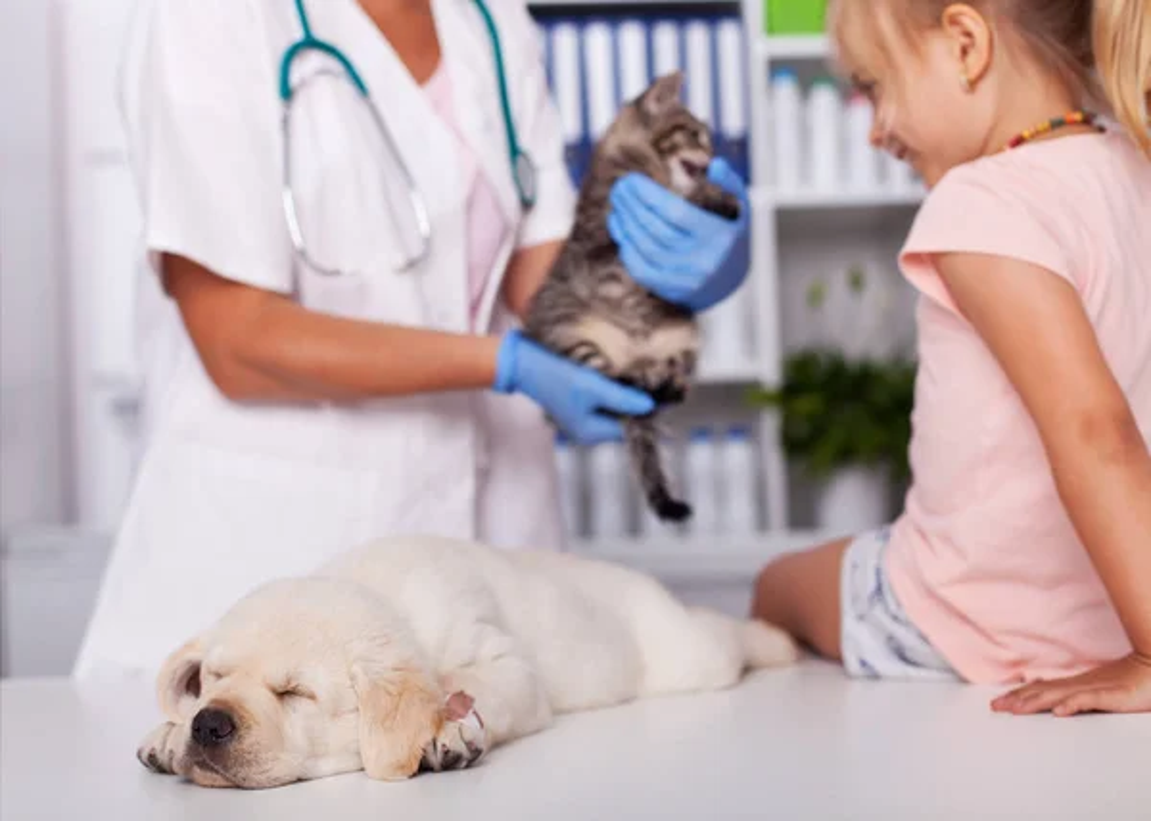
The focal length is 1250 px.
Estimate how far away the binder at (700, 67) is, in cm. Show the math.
Endpoints: (697, 19), (700, 120)
Actual span ≈ 19.7 cm
Span in pixels = √((700 - 697)² + (120 - 19)²) = 101 px
Depth = focal length × actual span / span in pixels = 1250 × 19.7 / 101 = 243.8 cm
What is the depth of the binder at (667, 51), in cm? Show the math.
Endpoints: (664, 19), (667, 74)
Actual span ≈ 10.7 cm
Span in pixels = √((667 - 664)² + (74 - 19)²) = 55 px
Depth = focal length × actual span / span in pixels = 1250 × 10.7 / 55 = 243.2 cm
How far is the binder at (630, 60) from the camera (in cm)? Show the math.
Endpoints: (628, 19), (632, 99)
Actual span ≈ 15.8 cm
Span in pixels = √((632 - 628)² + (99 - 19)²) = 80 px
Depth = focal length × actual span / span in pixels = 1250 × 15.8 / 80 = 246.9 cm
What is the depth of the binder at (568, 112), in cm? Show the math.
Endpoints: (563, 20), (573, 183)
Actual span ≈ 31.9 cm
Span in pixels = √((573 - 563)² + (183 - 20)²) = 163 px
Depth = focal length × actual span / span in pixels = 1250 × 31.9 / 163 = 244.6 cm
